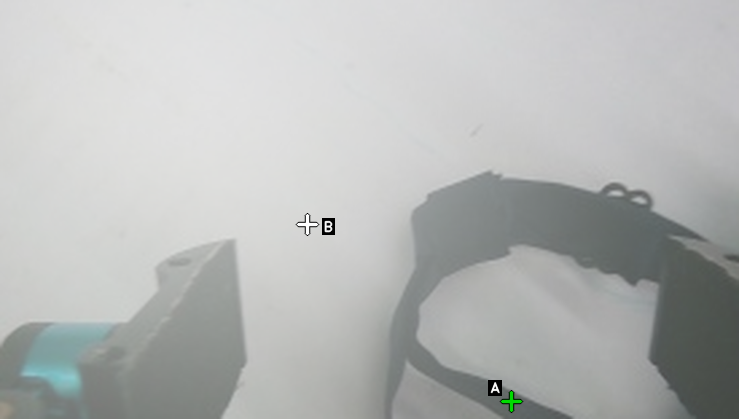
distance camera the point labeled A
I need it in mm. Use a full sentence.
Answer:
In this image, the depth of the point labeled A is roughly 130 millimeters.
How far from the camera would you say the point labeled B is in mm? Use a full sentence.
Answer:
The point labeled B appears at a camera distance of 148 millimeters.
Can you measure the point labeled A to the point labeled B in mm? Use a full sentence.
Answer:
Going straight from the point labeled A to the point labeled B covers 65 millimeters.
